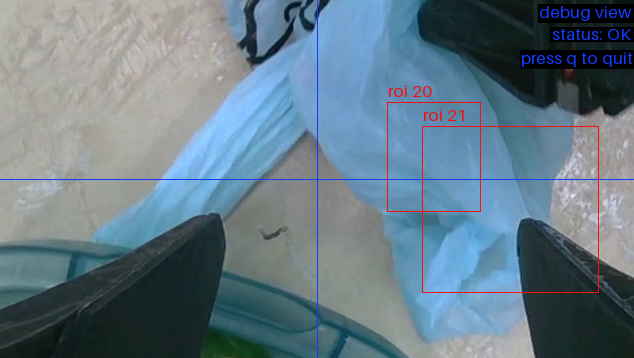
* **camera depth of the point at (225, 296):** 23.0 centimetres
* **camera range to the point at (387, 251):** 30.6 centimetres
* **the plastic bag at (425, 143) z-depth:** 21.1 centimetres
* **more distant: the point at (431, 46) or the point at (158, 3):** The point at (158, 3)
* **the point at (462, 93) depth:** 21.7 centimetres
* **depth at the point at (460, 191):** 21.6 centimetres
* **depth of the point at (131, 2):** 30.7 centimetres
